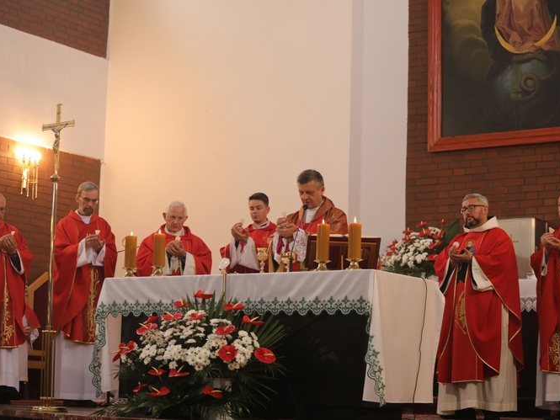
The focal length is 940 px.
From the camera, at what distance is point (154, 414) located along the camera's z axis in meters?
6.25

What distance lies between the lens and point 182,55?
12.9 metres

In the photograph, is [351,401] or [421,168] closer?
[351,401]

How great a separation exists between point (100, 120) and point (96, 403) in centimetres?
482

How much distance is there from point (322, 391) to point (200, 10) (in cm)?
775

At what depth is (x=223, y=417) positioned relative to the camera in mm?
6041

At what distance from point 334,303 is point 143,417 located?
1494 millimetres

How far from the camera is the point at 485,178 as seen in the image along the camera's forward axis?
10.6m

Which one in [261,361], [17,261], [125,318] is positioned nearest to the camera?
[261,361]

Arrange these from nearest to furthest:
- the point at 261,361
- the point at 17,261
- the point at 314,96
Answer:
1. the point at 261,361
2. the point at 17,261
3. the point at 314,96

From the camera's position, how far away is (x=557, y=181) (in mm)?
10248

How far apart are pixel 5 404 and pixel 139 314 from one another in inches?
121

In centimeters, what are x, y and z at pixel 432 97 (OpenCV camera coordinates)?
(179, -132, 1102)

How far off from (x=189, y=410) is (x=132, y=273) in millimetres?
1579

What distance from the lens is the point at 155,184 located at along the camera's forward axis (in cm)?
1284

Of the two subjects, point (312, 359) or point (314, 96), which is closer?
point (312, 359)

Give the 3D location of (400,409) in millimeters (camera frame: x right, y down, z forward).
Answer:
(832, 1379, 6491)

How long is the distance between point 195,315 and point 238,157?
598cm

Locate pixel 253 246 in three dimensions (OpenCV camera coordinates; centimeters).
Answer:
(-23, 30, 788)

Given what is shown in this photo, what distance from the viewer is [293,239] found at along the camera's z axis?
7.32 metres

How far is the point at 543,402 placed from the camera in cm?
819

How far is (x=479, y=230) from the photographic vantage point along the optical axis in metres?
8.29

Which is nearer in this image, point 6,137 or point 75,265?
point 75,265
